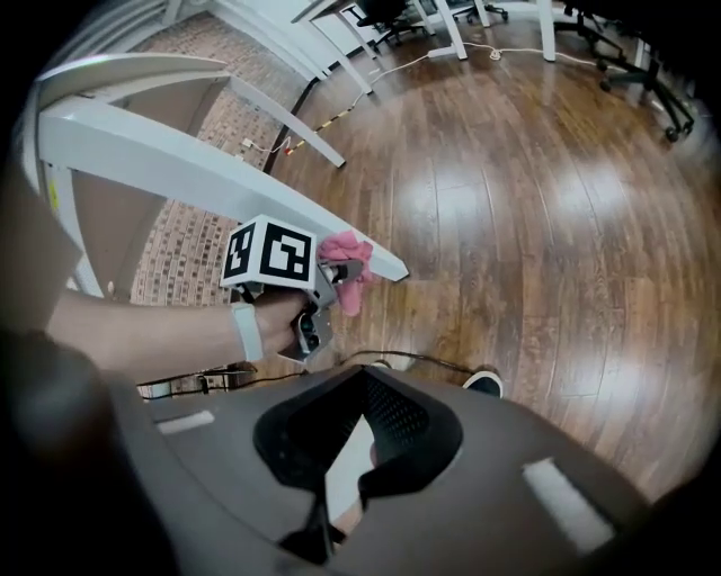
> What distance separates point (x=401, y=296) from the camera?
52.8 cm
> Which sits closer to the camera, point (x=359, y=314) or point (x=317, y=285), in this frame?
point (x=317, y=285)
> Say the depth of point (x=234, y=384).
124.6 cm
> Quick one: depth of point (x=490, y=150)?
41.4 cm
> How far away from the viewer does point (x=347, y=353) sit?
60.0 cm
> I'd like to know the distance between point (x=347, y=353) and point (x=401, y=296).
29.4 cm
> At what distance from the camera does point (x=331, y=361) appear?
63.4 cm
